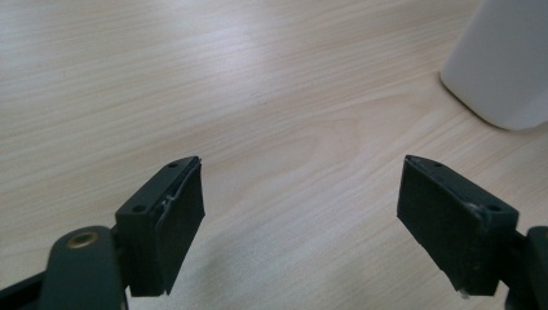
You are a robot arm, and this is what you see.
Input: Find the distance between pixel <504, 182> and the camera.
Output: 15.8 centimeters
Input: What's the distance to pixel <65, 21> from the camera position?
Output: 22.0 centimeters
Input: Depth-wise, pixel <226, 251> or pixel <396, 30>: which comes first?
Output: pixel <226, 251>
